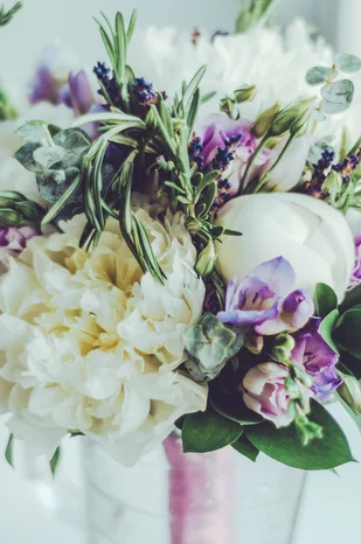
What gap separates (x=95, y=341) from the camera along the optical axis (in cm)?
41

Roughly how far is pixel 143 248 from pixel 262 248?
61 mm

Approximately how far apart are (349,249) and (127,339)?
13 centimetres

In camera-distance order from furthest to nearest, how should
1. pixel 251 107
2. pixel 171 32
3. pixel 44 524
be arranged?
pixel 44 524
pixel 171 32
pixel 251 107

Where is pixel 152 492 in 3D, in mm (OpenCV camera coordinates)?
(-21, 162, 538)

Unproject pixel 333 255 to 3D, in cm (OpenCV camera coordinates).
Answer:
(8, -1, 39)

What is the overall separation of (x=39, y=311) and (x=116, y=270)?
0.17 ft

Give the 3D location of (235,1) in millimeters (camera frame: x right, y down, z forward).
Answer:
(95, -465, 1266)

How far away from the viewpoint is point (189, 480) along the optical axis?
520 mm

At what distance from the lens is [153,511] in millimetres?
542

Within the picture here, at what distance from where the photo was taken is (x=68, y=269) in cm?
43

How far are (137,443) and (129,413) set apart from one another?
0.09ft

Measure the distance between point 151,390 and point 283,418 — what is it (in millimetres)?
71

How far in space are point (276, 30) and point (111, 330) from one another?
1.02 ft

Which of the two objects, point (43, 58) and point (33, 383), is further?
point (43, 58)

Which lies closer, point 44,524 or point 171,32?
point 171,32

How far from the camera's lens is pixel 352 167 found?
15.8 inches

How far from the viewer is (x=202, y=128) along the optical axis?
1.32 feet

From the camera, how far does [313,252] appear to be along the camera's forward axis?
382 mm

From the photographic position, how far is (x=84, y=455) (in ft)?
1.84

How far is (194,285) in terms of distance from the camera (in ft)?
1.25

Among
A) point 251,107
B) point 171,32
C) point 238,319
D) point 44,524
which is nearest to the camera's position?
point 238,319

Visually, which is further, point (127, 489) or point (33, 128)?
point (127, 489)
